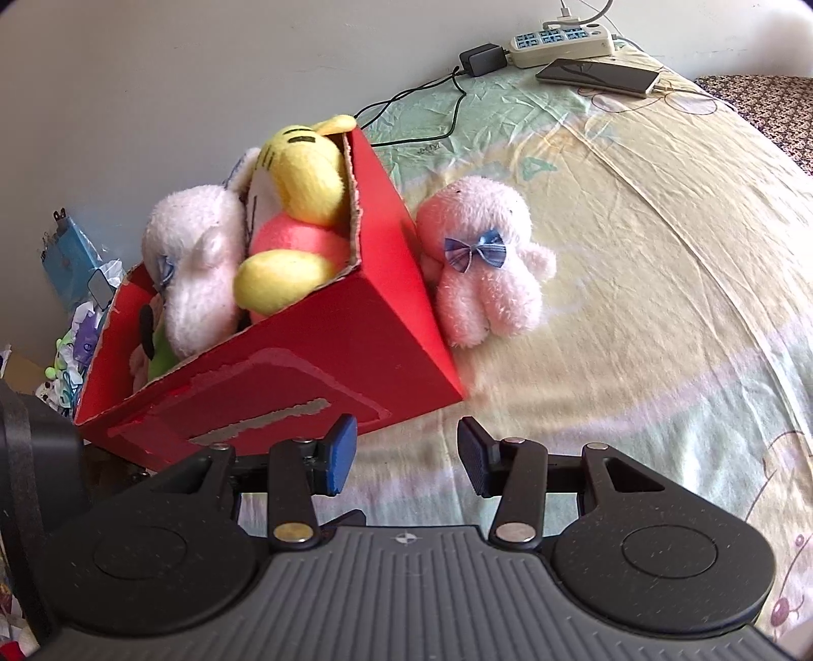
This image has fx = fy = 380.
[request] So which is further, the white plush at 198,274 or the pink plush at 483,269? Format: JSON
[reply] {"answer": "pink plush"}
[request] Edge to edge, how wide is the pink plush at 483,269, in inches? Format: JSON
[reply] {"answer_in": 3.2}
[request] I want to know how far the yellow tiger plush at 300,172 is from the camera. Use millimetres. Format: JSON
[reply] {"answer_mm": 176}
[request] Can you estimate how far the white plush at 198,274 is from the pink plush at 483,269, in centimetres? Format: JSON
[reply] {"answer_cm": 17.0}
